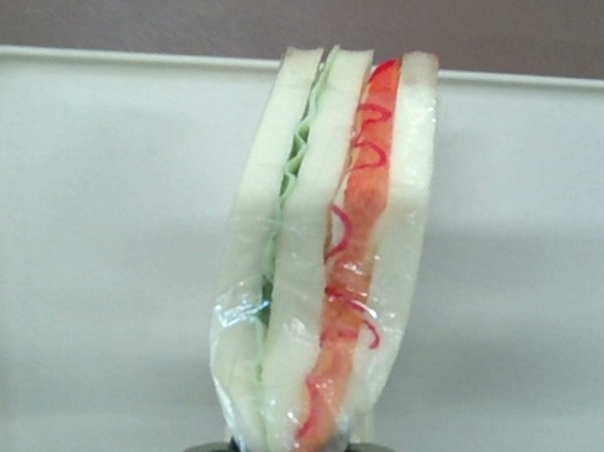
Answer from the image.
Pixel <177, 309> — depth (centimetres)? 28.5 cm.
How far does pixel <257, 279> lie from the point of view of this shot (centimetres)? 14.9 cm.
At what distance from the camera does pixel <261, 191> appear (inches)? 6.3 in.
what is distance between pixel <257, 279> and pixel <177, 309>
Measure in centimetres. 14.8 cm.
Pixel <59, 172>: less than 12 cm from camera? No.
